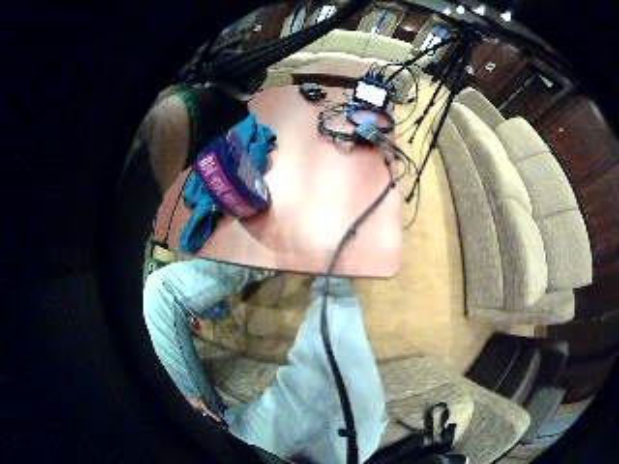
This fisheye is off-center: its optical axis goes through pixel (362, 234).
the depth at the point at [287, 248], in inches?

10 inches

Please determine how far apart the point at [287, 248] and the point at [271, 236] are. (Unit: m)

0.04 metres

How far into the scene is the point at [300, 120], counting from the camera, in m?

0.36 metres

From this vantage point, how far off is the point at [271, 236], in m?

0.26 metres

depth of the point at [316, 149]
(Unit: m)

0.34 metres

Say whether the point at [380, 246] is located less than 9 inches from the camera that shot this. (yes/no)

No

